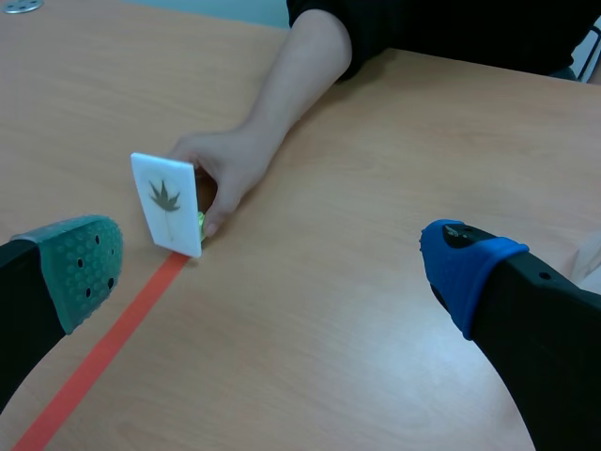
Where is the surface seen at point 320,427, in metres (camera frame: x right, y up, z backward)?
(0.011, -0.149, -0.267)

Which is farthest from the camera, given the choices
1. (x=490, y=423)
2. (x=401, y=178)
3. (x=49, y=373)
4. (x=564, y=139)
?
(x=564, y=139)

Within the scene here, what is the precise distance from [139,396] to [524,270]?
29.6 centimetres

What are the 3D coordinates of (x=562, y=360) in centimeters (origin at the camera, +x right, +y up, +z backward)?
(4.8, -2.5, -6.7)

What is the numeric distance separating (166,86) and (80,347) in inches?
15.57

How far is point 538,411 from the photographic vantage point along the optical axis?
0.242ft

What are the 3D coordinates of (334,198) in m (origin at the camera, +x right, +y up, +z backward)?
(0.031, 0.027, -0.404)

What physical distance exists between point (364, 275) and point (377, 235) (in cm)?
4.9

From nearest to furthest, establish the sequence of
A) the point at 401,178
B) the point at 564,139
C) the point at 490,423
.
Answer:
1. the point at 490,423
2. the point at 401,178
3. the point at 564,139

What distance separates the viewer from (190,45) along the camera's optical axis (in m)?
0.630

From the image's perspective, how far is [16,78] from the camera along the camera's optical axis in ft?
1.885

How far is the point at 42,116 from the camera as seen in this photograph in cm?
51.1

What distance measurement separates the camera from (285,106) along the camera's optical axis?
1.322ft

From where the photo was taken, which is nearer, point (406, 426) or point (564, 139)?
point (406, 426)

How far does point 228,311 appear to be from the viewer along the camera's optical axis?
32.4 centimetres

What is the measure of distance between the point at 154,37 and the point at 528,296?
0.747m

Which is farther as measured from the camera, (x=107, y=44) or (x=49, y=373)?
(x=107, y=44)

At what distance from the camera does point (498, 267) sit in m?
0.084

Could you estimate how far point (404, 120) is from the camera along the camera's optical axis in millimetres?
488

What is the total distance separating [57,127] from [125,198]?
191 millimetres

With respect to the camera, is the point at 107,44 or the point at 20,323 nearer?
the point at 20,323

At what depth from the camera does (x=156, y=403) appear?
0.914ft

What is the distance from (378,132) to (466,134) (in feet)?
0.365
